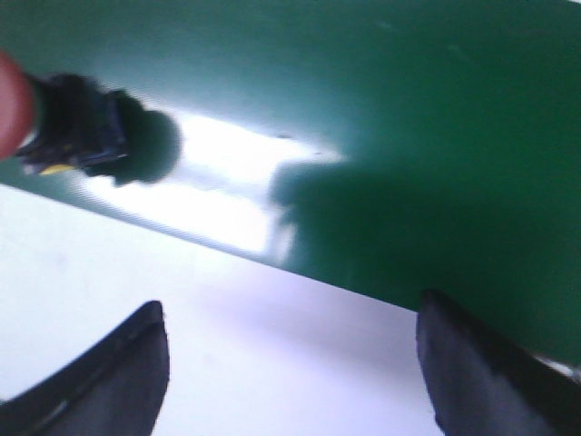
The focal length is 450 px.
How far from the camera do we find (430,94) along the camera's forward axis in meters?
0.194

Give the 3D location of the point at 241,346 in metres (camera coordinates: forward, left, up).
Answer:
(0.281, 0.029, -0.087)

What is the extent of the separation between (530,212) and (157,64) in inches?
6.91

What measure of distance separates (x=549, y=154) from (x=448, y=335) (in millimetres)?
133

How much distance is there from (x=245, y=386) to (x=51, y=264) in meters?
0.145

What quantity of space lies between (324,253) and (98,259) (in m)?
0.159

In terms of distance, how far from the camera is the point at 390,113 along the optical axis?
19.6 centimetres

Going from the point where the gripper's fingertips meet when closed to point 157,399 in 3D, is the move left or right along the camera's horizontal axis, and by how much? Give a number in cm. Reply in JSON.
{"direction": "left", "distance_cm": 3.3}

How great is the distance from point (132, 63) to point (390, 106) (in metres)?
0.116

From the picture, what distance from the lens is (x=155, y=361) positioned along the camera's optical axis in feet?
0.335

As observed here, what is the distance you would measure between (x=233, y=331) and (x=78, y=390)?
21.2 cm

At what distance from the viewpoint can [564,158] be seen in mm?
191

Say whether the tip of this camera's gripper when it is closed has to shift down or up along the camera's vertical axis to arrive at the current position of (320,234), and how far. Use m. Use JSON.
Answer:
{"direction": "up", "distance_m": 0.020}

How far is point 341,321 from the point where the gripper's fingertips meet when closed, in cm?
16.6

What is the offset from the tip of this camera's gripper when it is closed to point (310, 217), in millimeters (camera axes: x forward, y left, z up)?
(84, -7, 27)

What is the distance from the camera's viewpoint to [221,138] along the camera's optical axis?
20.1 centimetres

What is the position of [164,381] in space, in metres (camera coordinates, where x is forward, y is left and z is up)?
(0.109, 0.030, -0.042)

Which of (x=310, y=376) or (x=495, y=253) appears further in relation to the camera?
(x=310, y=376)

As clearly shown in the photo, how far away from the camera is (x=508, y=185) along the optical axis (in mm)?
194

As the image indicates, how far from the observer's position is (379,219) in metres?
0.198

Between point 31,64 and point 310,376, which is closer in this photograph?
point 31,64

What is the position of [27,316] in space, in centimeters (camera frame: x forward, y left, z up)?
(28.9, 16.6, -7.0)

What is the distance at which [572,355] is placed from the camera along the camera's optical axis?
7.74 inches

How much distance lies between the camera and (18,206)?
11.21 inches

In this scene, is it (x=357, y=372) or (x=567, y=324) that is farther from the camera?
(x=357, y=372)
